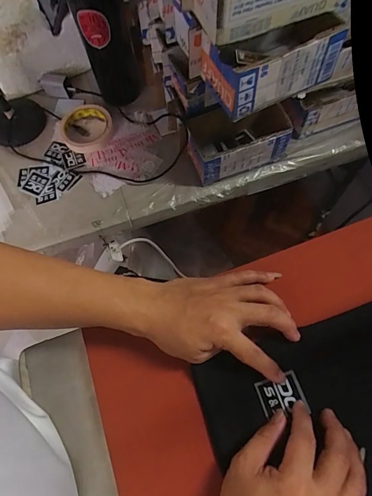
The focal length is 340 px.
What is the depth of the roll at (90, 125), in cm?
62.6
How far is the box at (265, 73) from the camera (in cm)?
41.1
